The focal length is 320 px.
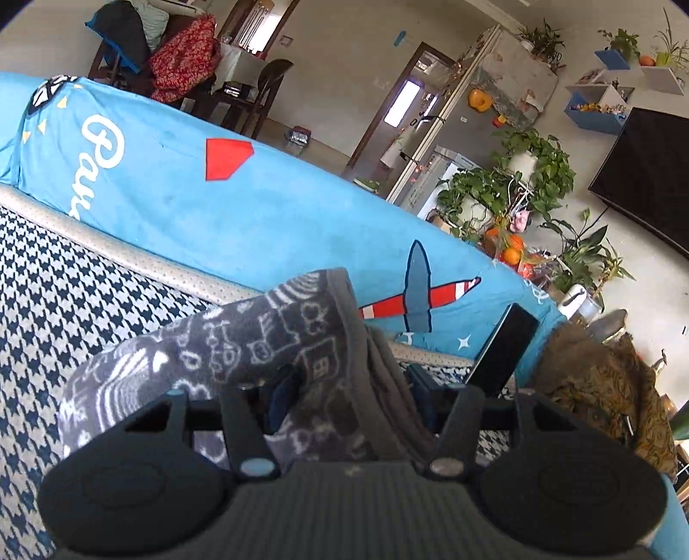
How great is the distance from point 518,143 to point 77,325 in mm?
1638

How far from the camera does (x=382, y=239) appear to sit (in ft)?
1.321

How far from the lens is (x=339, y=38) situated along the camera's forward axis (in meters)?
3.114

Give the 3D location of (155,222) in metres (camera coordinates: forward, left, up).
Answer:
(0.328, 0.238, 0.091)

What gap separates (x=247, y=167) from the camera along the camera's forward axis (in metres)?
0.338

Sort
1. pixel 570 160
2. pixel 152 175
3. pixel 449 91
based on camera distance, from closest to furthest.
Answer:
pixel 152 175 → pixel 570 160 → pixel 449 91

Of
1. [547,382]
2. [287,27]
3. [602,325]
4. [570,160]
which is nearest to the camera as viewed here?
[547,382]

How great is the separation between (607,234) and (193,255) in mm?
1385

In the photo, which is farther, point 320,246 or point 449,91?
point 449,91

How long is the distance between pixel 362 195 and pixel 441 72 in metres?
4.360

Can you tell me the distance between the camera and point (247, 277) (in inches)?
14.89

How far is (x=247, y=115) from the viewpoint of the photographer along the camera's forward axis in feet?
7.421

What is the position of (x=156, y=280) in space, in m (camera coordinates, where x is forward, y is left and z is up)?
(0.322, 0.226, 0.020)

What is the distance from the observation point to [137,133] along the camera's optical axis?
11.24 inches

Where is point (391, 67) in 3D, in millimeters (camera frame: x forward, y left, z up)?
(3326, -508, 2946)

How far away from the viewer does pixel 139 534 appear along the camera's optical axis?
0.113 feet

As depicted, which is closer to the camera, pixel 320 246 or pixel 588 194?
pixel 320 246

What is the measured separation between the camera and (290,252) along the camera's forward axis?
0.380 meters

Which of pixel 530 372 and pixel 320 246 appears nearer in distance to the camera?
pixel 320 246

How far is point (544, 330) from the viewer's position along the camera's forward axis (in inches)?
18.42

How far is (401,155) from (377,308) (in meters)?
2.349

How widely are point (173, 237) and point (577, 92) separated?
1.988 meters

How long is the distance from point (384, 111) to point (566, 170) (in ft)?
10.314
